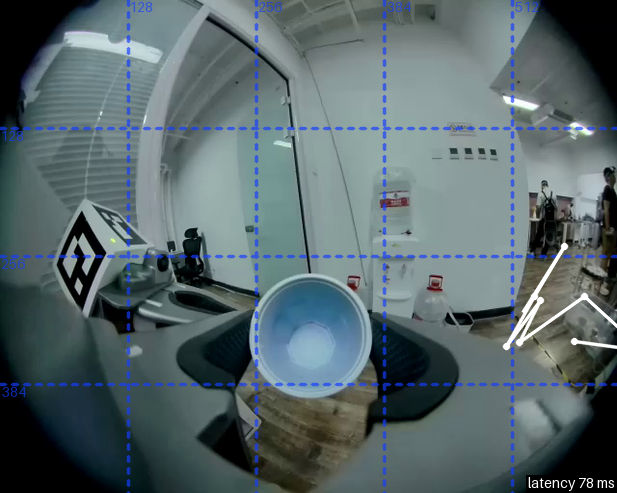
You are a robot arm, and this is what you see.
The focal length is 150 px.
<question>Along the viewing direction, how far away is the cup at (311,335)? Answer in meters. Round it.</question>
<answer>about 0.1 m</answer>
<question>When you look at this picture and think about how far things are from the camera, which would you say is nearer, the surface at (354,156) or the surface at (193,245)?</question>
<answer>the surface at (354,156)</answer>
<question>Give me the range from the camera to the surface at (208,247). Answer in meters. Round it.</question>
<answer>about 2.3 m</answer>
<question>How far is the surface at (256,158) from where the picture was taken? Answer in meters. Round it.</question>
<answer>about 1.2 m</answer>
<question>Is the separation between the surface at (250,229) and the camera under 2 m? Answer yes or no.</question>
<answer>yes</answer>
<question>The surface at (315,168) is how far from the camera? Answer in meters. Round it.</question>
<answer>about 1.2 m</answer>
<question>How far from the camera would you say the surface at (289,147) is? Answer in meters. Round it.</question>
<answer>about 1.0 m</answer>
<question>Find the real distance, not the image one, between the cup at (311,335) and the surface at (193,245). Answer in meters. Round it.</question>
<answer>about 3.0 m</answer>
